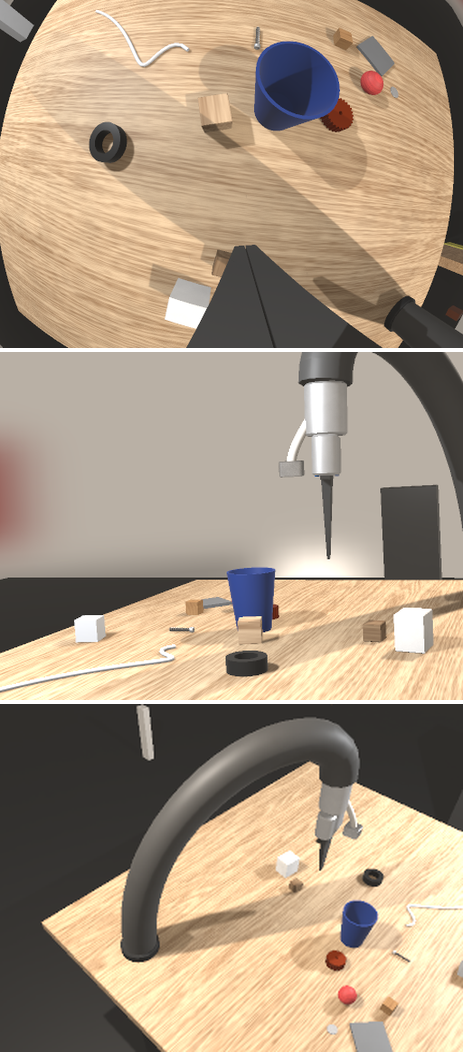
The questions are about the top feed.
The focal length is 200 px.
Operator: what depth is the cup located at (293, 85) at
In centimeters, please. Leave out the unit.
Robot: 21.3
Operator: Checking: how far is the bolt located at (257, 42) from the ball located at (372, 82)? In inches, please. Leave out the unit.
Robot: 7.1
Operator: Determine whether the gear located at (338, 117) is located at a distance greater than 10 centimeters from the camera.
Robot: yep
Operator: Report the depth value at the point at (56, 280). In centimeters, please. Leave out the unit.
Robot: 23.0
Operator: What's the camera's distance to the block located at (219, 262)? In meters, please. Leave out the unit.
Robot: 0.214
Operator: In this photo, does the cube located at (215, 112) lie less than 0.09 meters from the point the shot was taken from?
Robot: nope
